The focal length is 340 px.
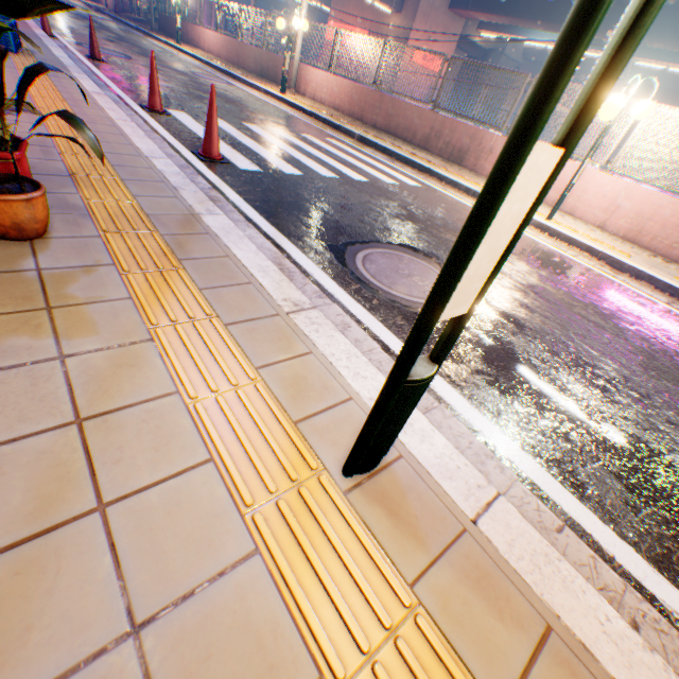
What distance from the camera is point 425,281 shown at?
343 cm

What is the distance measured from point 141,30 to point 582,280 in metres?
28.0

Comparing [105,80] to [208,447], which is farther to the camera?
[105,80]

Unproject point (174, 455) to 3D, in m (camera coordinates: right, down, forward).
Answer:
(-0.57, 0.40, 1.18)

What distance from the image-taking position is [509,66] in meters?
47.8

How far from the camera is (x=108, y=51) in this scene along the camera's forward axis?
1049 centimetres

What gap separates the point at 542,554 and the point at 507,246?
1.16 m

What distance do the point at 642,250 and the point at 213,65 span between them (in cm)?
1727

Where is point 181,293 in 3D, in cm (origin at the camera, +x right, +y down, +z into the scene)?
(-87, -26, 188)

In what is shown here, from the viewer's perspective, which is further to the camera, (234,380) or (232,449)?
(234,380)

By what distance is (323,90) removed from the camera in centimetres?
1283

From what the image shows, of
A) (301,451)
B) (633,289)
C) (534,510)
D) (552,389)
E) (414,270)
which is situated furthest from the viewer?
(633,289)

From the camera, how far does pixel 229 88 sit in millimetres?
11414

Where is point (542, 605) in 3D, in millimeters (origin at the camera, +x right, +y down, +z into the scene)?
(671, 878, 1122)

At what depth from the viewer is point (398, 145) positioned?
9.86 meters

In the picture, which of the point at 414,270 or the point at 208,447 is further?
the point at 414,270

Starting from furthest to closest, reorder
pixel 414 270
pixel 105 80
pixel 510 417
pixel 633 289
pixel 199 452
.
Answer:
pixel 105 80
pixel 633 289
pixel 414 270
pixel 510 417
pixel 199 452

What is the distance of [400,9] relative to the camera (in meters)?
29.2

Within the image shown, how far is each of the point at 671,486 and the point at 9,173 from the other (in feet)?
14.0

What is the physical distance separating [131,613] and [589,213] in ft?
31.7

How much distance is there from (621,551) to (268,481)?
5.63 feet

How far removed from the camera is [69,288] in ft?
5.51

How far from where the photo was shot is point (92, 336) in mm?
1484
